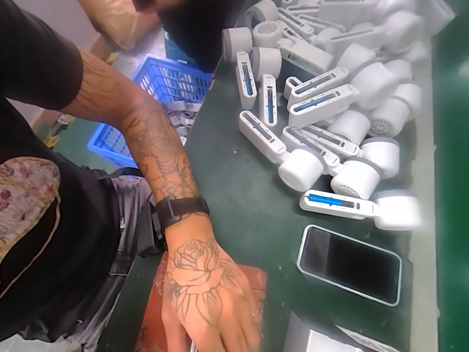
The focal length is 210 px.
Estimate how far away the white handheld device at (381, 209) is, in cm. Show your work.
Edge pixels: (300, 208), (420, 208)
Physical size ≈ 18.5 cm
Apparent size = 420 - 300 = 120 px
Distance = focal length * physical size / apparent size = 210 * 18.5 / 120 = 32.4 cm
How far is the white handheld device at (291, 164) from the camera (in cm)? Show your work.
Edge pixels: (239, 119), (321, 174)
Physical size ≈ 17.1 cm
Apparent size = sqrt((321 - 239)^2 + (174 - 119)^2) = 99 px
Distance = focal length * physical size / apparent size = 210 * 17.1 / 99 = 36.3 cm
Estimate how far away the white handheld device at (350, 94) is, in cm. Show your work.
Edge pixels: (289, 126), (391, 72)
Physical size ≈ 18.5 cm
Apparent size = sqrt((391 - 289)^2 + (126 - 72)^2) = 115 px
Distance = focal length * physical size / apparent size = 210 * 18.5 / 115 = 33.8 cm
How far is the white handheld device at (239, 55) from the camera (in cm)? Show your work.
Edge pixels: (237, 27), (244, 109)
Physical size ≈ 16.1 cm
Apparent size = sqrt((244 - 237)^2 + (109 - 27)^2) = 82 px
Distance = focal length * physical size / apparent size = 210 * 16.1 / 82 = 41.2 cm
